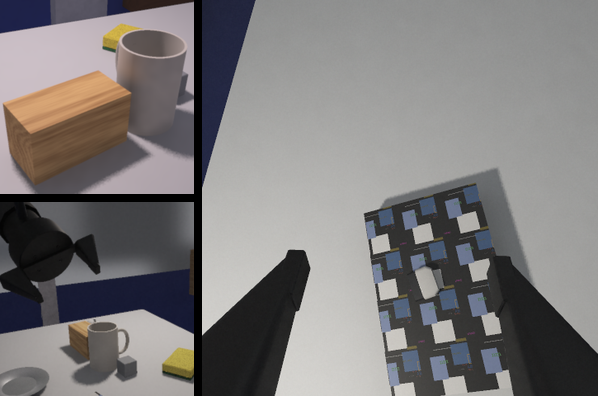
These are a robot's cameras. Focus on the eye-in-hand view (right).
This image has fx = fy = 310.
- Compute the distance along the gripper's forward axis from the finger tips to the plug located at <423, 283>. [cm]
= 12.4
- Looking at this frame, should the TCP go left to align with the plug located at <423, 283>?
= No
